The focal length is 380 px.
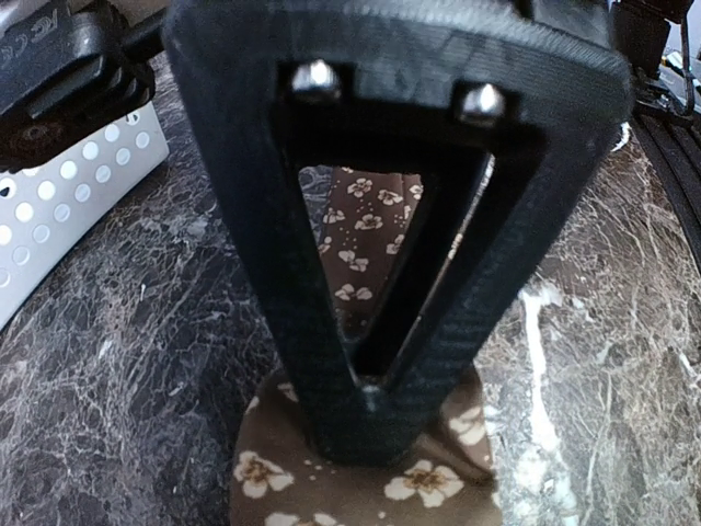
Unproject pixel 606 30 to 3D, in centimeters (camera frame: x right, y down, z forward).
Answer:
(3.6, -3.2, 3.5)

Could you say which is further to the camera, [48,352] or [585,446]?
[48,352]

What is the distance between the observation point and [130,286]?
0.147 meters

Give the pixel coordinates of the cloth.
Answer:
(362, 488)

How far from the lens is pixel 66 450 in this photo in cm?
10.1

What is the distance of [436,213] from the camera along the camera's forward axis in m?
0.074

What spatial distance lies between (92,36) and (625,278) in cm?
19.4

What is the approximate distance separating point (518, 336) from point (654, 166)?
0.173m

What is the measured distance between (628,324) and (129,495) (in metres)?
0.190

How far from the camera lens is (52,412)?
0.110m

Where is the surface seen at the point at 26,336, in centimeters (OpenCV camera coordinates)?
(-14.9, 3.4, 13.3)

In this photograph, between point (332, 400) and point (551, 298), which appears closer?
point (332, 400)

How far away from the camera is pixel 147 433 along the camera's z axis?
0.107 metres

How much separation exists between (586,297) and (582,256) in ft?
0.070

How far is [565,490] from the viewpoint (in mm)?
85

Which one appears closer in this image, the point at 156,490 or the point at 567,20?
the point at 567,20

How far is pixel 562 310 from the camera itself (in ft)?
0.406

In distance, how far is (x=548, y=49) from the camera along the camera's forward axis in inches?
1.37
